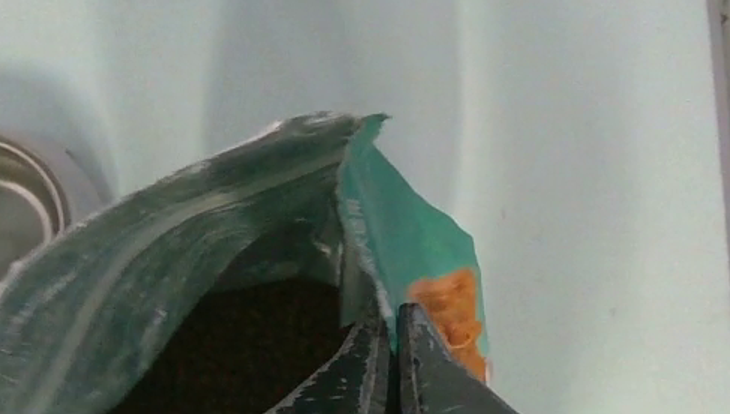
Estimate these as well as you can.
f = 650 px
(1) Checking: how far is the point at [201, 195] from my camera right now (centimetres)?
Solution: 13.4 centimetres.
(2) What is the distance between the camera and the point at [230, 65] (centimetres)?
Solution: 51.3 centimetres.
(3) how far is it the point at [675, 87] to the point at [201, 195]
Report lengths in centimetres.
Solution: 52.3 centimetres.
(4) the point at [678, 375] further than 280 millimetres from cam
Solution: Yes.
